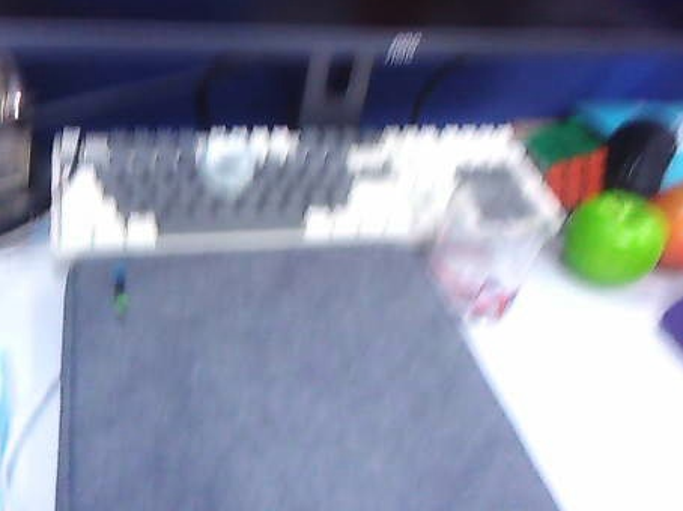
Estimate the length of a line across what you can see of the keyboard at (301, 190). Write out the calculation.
Real span ≈ 43.0 cm
Edge pixels: (53, 192), (546, 190)
Apparent span = √((546 − 53)² + (192 − 190)²) = 493 px
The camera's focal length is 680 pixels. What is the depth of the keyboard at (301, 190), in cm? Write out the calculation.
Distance from the camera = focal length × real span ÷ apparent span = 680 × 43.0 ÷ 493 = 59.3 cm
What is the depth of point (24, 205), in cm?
53.6
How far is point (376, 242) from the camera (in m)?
0.549
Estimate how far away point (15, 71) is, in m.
0.507
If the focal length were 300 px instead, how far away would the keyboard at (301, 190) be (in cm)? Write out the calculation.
Distance from the camera = focal length × real span ÷ apparent span = 300 × 43.0 ÷ 493 = 26.2 cm
